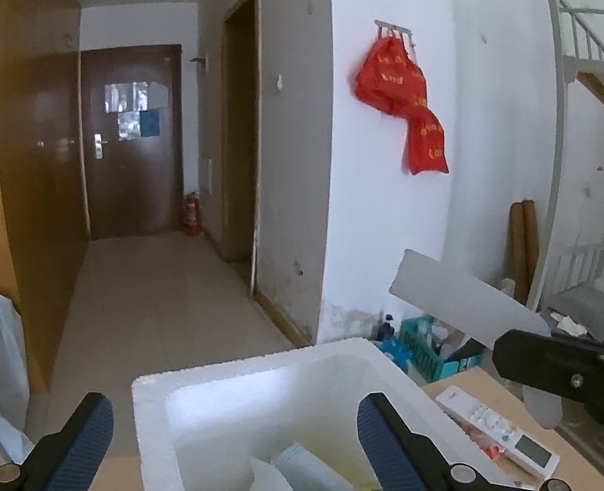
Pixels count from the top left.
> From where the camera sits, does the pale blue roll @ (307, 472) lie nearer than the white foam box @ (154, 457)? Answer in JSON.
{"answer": false}
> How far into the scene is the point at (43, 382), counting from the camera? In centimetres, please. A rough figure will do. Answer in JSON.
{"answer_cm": 123}
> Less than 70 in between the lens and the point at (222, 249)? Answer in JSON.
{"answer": false}
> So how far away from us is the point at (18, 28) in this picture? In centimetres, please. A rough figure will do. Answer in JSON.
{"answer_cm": 106}
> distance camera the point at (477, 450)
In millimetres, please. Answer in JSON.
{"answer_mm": 168}
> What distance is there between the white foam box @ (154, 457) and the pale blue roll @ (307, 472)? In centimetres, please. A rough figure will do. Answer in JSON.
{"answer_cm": 12}
